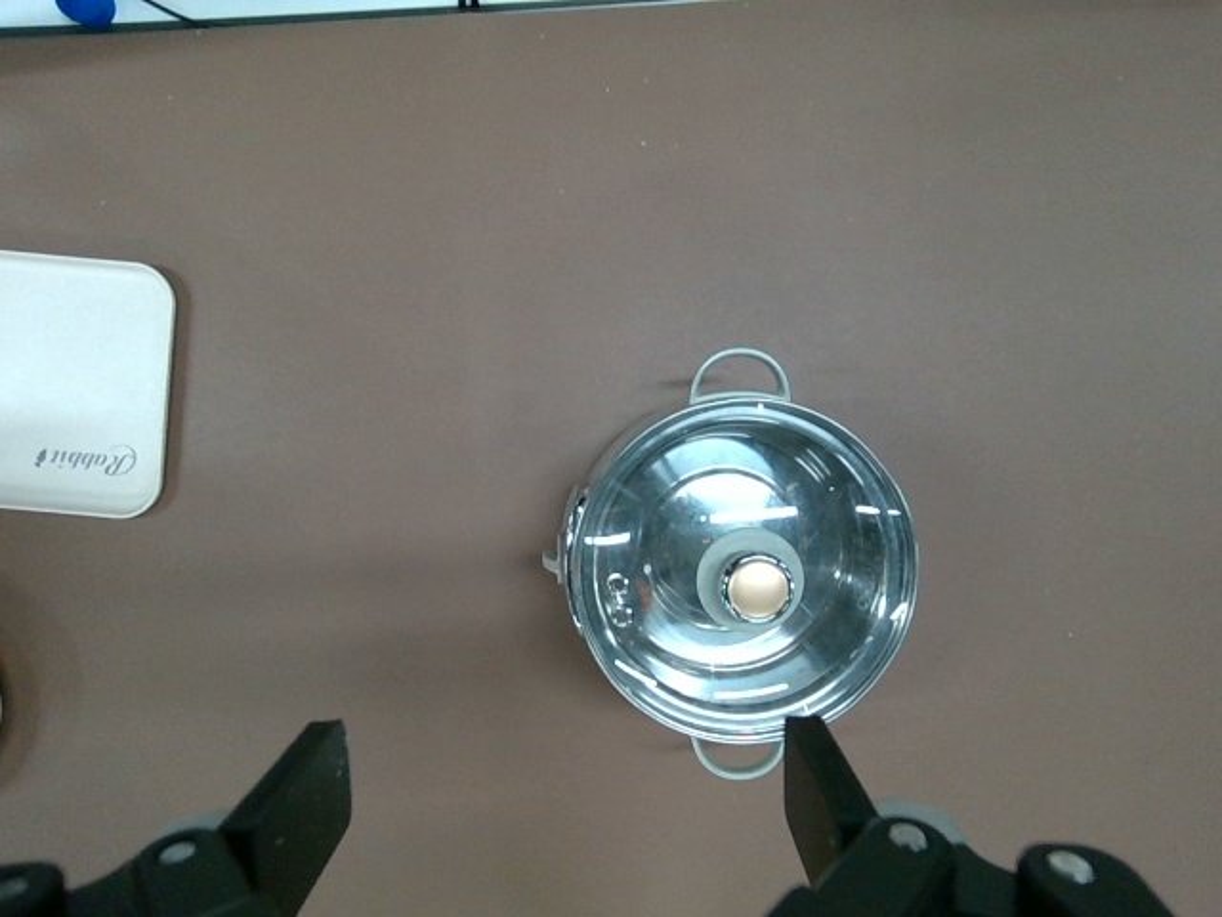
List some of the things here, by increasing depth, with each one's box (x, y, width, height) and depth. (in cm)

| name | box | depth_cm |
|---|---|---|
| silver pot with glass lid | [544, 348, 372, 431] | 46.7 |
| white plastic box | [0, 250, 176, 268] | 63.4 |

